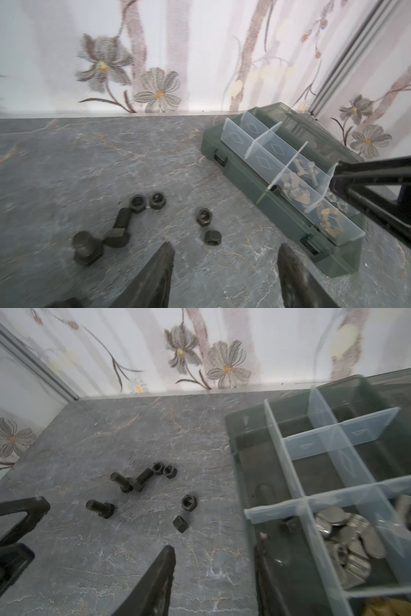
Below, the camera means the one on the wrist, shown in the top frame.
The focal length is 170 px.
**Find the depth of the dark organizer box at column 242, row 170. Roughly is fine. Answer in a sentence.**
The camera sees the dark organizer box at column 242, row 170 at a depth of 0.28 m.

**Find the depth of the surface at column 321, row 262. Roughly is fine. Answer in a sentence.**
The camera sees the surface at column 321, row 262 at a depth of 0.23 m.

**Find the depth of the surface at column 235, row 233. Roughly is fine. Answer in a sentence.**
The camera sees the surface at column 235, row 233 at a depth of 0.25 m.

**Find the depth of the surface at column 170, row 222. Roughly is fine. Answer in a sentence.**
The camera sees the surface at column 170, row 222 at a depth of 0.25 m.

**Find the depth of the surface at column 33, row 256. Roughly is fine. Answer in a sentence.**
The camera sees the surface at column 33, row 256 at a depth of 0.20 m.

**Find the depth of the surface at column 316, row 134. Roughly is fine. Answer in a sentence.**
The camera sees the surface at column 316, row 134 at a depth of 0.49 m.

